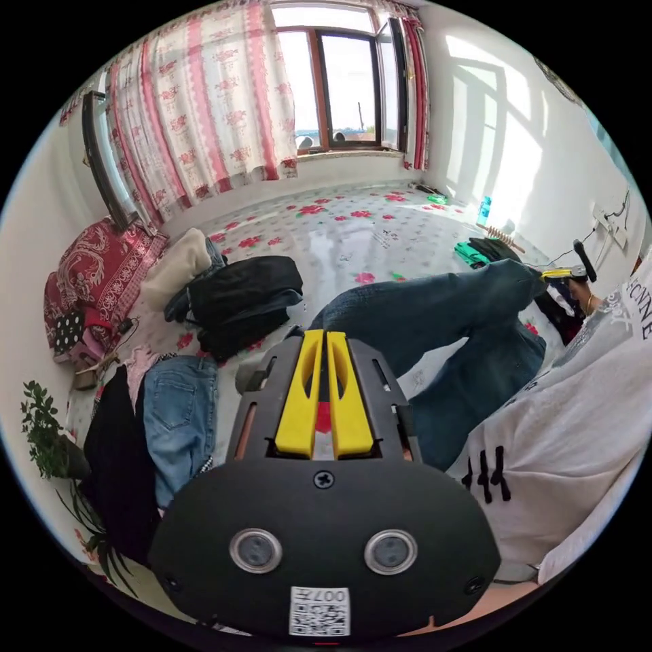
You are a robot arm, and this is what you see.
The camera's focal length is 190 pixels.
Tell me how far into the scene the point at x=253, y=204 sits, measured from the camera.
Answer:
134.2 cm.
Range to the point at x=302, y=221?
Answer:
109.5 cm.
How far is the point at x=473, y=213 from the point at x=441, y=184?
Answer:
53.0 cm.
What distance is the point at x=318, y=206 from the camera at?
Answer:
126.3 cm.
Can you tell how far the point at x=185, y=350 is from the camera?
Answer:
58.3 cm.
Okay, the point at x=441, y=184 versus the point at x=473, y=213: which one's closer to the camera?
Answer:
The point at x=473, y=213.
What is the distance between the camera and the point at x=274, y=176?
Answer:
117.1 cm.
